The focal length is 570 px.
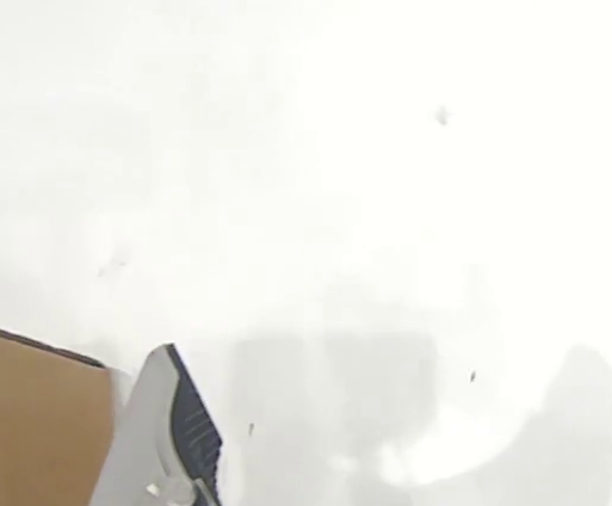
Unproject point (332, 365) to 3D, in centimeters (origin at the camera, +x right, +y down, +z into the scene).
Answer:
(1.1, 3.9, 20.5)

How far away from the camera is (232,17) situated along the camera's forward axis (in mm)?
263

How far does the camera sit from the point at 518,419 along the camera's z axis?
0.189m

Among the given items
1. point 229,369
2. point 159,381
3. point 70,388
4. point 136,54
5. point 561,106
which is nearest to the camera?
point 159,381

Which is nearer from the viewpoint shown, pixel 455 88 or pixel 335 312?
pixel 335 312

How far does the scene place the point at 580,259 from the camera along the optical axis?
0.678 feet

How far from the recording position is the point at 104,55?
26.2 centimetres

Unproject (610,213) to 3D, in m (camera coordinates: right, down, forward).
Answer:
(0.123, -0.019, 0.212)

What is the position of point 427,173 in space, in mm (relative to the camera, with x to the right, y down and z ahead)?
(50, -33, 227)

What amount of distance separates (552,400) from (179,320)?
0.138m

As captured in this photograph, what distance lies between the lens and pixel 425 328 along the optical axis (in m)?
0.205

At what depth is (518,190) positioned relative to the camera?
0.722 ft

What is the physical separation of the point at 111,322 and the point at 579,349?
171 millimetres

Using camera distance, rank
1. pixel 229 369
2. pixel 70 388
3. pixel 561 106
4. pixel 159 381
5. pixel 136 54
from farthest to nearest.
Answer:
pixel 136 54 > pixel 561 106 > pixel 229 369 > pixel 70 388 > pixel 159 381

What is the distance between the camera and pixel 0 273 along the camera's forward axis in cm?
23.3

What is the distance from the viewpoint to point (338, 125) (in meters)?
0.239

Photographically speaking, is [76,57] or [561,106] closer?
[561,106]

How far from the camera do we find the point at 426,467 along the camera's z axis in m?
0.188

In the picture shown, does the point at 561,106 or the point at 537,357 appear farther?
the point at 561,106

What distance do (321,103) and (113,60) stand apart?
0.284 feet

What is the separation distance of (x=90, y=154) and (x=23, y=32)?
0.066 metres

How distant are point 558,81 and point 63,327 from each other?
0.715 ft

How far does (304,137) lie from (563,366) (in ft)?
0.443
